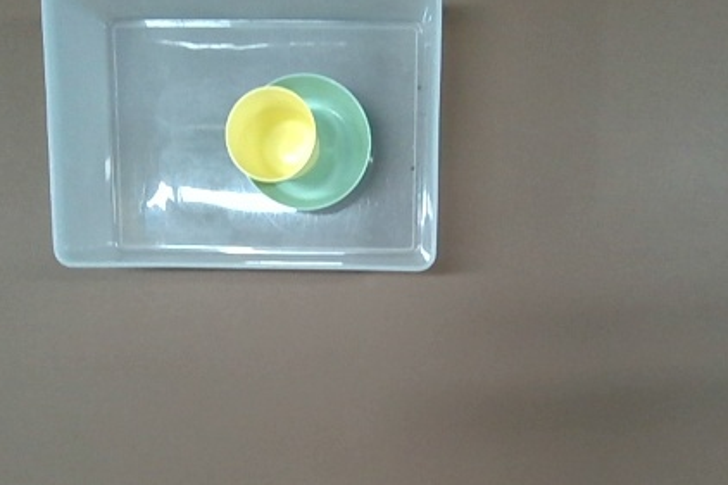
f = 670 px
[request] In this image, is the yellow cup located at (269, 125) narrower than 100 millimetres?
[reply] Yes.
